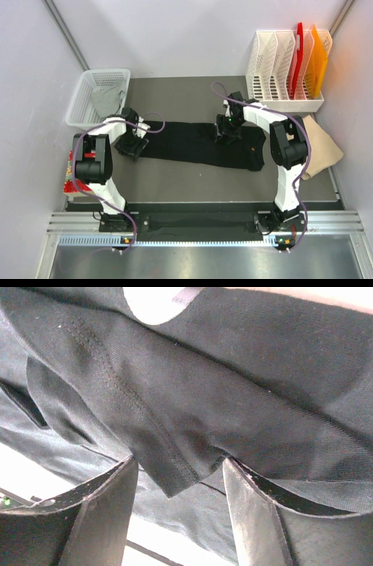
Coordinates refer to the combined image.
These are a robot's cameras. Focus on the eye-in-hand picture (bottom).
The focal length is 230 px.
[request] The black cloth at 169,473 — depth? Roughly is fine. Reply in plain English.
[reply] Approximately 6 in.
